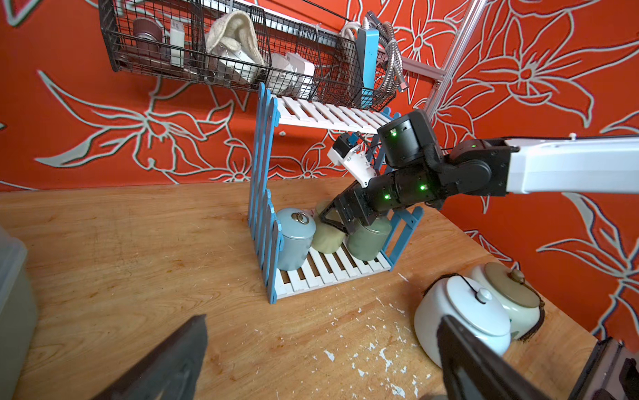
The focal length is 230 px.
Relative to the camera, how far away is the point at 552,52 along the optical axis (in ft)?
2.031

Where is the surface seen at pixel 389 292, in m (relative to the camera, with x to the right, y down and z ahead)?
(0.149, 0.182, 0.498)

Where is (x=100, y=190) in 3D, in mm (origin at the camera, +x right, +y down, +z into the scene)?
(-476, -20, 504)

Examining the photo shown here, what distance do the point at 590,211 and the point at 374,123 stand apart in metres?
0.622

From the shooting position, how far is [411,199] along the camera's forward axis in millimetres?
340

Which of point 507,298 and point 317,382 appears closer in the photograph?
point 317,382

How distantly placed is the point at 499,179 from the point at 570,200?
0.570m

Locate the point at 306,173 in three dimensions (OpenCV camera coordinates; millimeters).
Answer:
(-44, -88, 810)

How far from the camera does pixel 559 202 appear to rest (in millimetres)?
635

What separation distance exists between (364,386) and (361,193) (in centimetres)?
27.0

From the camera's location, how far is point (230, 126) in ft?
1.959

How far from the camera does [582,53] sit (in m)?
0.575

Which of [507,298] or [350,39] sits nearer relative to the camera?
[507,298]

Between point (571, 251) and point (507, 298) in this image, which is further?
point (571, 251)

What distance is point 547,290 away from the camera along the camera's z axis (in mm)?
673

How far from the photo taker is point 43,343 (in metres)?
0.291

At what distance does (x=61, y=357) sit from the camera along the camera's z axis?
0.940 feet

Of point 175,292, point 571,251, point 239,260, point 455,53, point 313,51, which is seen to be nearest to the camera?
point 175,292

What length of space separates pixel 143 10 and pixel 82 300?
1.501ft

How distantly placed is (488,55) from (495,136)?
25.0 centimetres

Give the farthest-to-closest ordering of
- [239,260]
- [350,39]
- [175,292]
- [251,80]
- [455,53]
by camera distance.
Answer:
[455,53] > [350,39] > [239,260] > [251,80] > [175,292]

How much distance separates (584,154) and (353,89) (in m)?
0.417

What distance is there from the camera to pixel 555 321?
555mm
